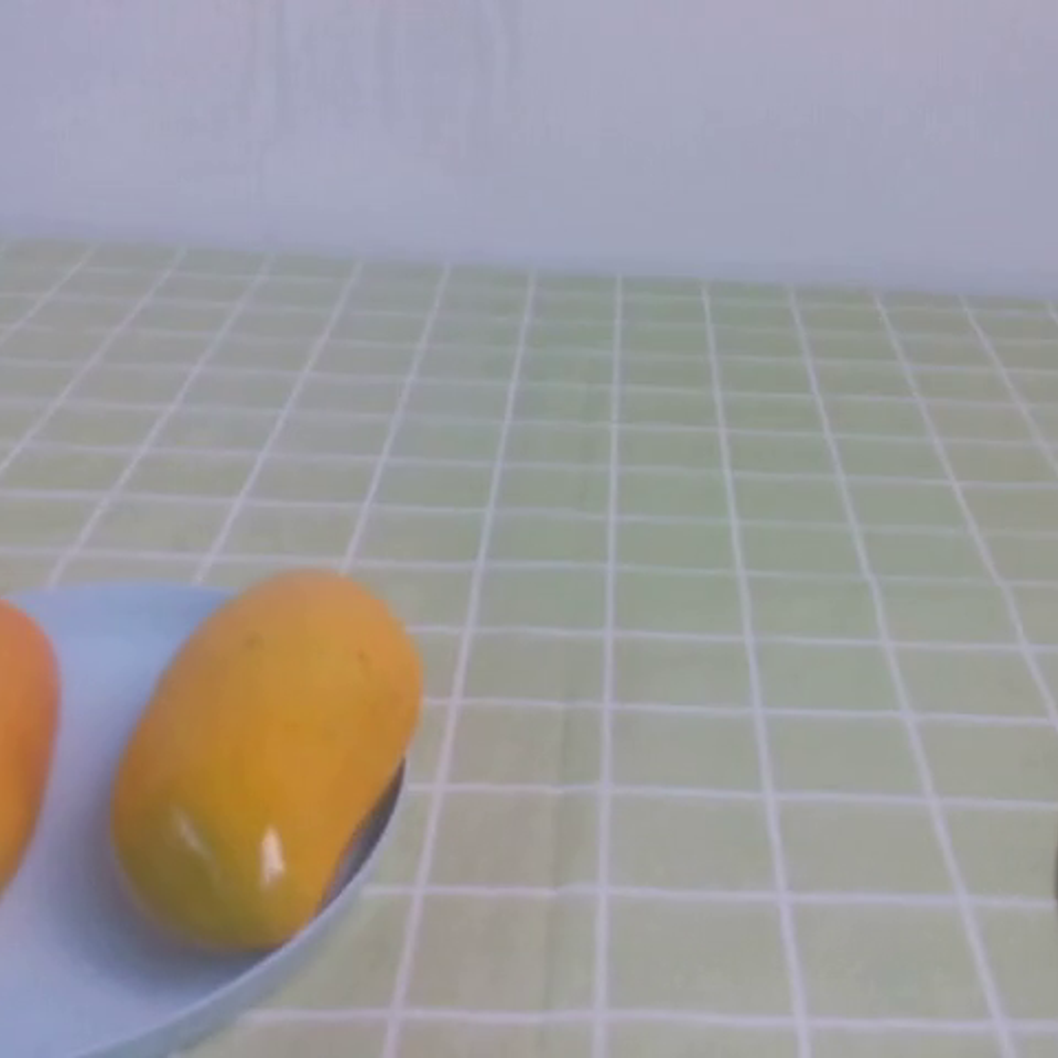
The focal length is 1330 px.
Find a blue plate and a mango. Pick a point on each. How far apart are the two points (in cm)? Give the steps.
Blue plate: pixel (100, 959), depth ≈ 32.9 cm
Mango: pixel (270, 757), depth ≈ 32.5 cm
Difference across the image ≈ 6.5 cm
Depth difference = 32.9 - 32.5 = 0.4 cm
Distance = √(difference across the image² + depth difference²) = √(6.5² + 0.4²) = 6.5 cm
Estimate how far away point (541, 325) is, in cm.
69.6
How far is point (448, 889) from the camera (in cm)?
35.9
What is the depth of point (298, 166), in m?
0.704
